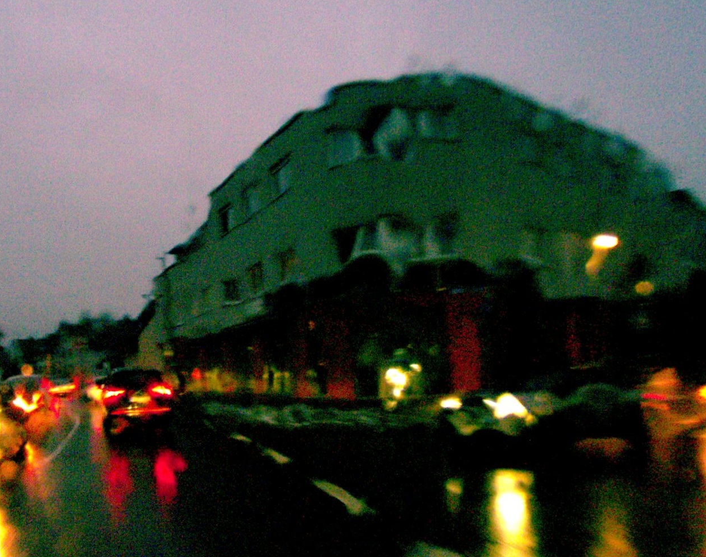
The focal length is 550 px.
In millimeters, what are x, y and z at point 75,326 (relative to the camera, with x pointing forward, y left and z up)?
(58841, 32355, -5052)

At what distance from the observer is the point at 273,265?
22.5 metres

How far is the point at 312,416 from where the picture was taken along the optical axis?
48.0 ft

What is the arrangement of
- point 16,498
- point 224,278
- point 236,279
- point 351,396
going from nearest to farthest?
point 16,498 < point 351,396 < point 236,279 < point 224,278

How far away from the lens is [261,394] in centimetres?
2353

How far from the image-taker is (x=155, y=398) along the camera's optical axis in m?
12.4

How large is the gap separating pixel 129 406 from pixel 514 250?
14.4 metres

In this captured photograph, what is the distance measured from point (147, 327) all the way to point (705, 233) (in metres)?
39.0

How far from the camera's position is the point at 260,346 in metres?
23.7

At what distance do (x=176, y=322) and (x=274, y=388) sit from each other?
1529 cm

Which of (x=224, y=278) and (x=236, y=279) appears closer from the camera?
(x=236, y=279)

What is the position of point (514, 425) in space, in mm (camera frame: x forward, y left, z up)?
(9601, -2527, -2405)

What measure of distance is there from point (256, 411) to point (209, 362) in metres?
15.7

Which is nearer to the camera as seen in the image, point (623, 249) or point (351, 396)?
point (351, 396)

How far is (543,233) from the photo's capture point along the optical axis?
2320 centimetres

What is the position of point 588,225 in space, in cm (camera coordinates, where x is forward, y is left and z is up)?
(2555, -893, 188)

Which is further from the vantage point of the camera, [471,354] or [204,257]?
[204,257]

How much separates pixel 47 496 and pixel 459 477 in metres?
6.94

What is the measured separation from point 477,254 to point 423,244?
1.79 meters

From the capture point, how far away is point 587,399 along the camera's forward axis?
1042 centimetres

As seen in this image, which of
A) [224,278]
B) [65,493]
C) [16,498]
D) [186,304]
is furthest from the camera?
[186,304]

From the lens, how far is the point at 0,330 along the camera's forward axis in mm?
47096

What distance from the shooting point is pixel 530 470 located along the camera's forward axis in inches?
369
